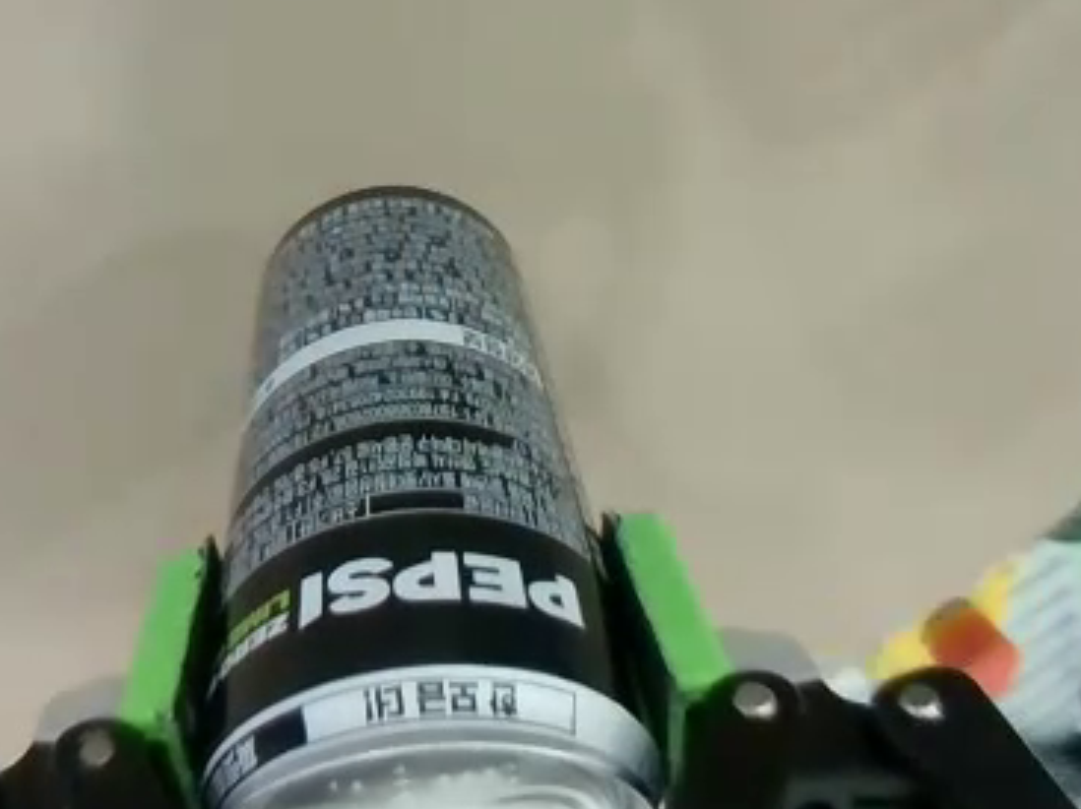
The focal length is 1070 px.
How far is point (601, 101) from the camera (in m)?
0.26
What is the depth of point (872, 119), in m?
0.27
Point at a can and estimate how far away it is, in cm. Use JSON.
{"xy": [432, 763], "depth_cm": 10.1}
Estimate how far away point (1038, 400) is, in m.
0.31
